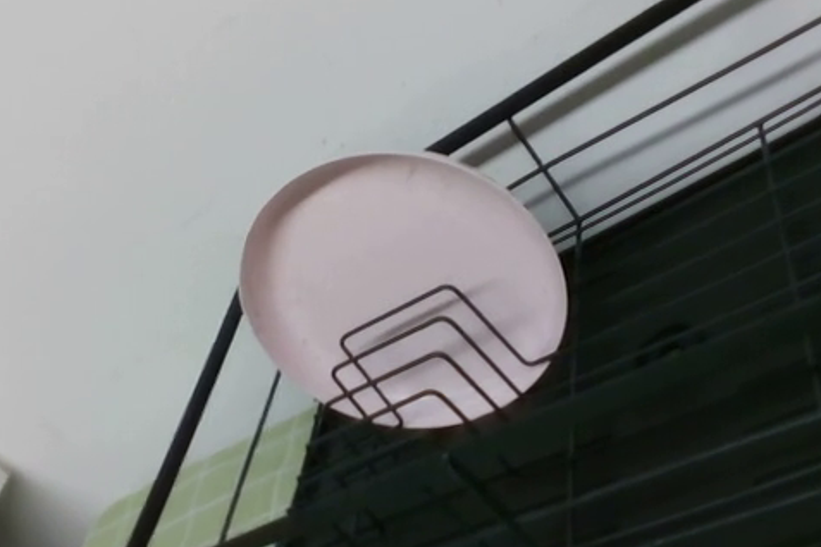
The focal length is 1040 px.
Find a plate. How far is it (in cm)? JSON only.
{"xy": [365, 233], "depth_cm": 58.9}
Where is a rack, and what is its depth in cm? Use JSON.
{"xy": [797, 403], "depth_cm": 49.8}
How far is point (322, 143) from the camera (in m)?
0.71
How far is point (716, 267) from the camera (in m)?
0.60
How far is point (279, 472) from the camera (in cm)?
73.3
